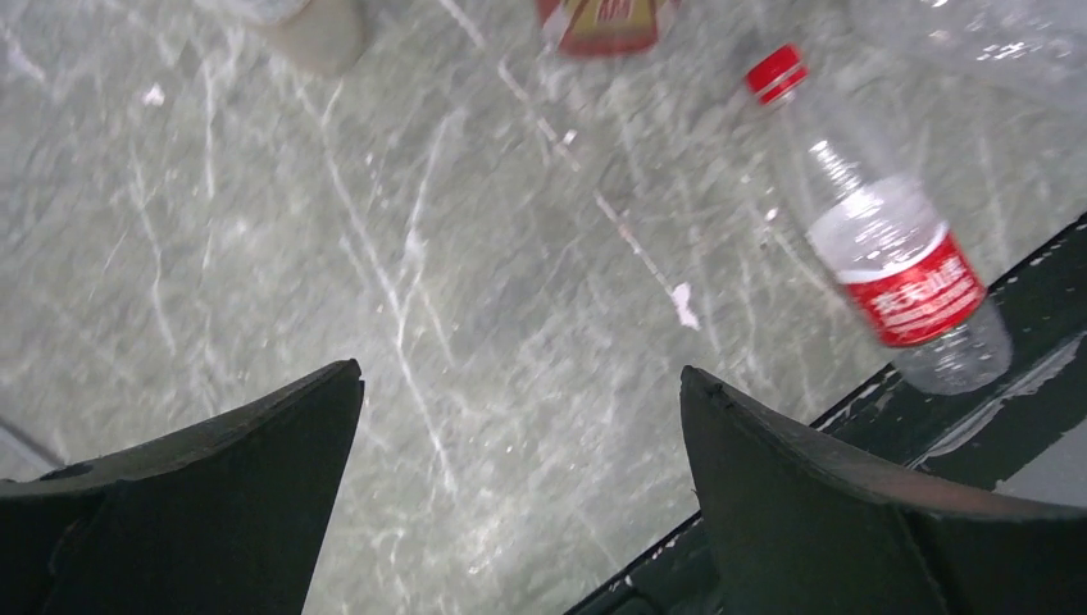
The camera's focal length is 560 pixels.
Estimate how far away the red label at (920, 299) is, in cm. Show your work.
Physical size ~ 4.4 cm
Endpoints: (906, 270), (938, 336)
Size in the image = sqrt((938 - 906)**2 + (336 - 270)**2) = 73 px
Distance = focal length * physical size / size in the image = 560 * 4.4 / 73 = 33.8 cm
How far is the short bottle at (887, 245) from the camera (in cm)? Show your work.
Physical size ~ 23.9 cm
Endpoints: (759, 62), (985, 385)
Size in the image = sqrt((985 - 759)**2 + (385 - 62)**2) = 394 px
Distance = focal length * physical size / size in the image = 560 * 23.9 / 394 = 34.0 cm
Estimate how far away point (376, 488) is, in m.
0.371
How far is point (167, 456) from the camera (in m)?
0.082
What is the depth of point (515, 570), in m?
0.382
